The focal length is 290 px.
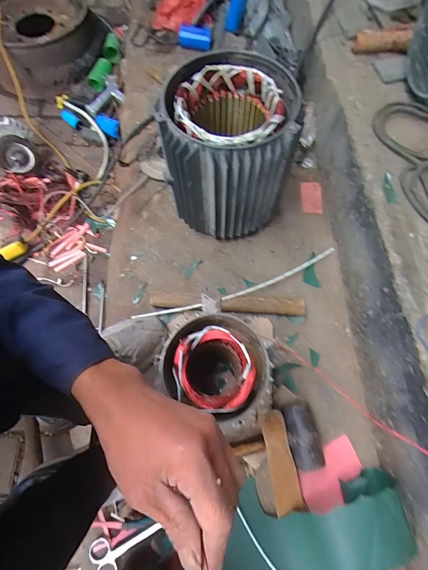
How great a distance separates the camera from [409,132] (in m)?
0.57

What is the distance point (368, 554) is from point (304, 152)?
82.2 cm

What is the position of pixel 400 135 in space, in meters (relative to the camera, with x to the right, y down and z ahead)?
(0.370, -0.298, 0.570)

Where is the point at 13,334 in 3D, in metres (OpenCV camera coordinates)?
(-0.182, 0.045, 0.261)

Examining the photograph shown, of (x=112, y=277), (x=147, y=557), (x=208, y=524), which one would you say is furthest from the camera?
(x=112, y=277)

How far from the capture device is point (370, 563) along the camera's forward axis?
1.299 feet

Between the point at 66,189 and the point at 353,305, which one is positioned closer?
the point at 353,305

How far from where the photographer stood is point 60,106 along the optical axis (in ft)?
3.68

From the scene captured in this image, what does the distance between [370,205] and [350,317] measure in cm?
22.9

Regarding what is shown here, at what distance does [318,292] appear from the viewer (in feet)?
2.10

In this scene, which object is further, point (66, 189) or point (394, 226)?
point (66, 189)

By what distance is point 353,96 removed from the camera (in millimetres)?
630

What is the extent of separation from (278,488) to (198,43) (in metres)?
1.21

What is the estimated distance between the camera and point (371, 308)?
53.2 cm

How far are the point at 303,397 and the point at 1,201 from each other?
0.91 meters

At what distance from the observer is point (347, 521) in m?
0.42

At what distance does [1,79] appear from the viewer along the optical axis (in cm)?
114.8

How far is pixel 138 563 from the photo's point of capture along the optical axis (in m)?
0.45

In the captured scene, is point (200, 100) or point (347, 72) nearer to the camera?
point (200, 100)

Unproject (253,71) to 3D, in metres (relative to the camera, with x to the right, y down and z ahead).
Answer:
(0.070, -0.377, 0.507)

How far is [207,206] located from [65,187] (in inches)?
21.67

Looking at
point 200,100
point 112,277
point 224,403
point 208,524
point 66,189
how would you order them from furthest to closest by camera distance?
point 66,189 > point 112,277 > point 200,100 > point 224,403 > point 208,524

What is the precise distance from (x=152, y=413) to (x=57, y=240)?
0.80 m
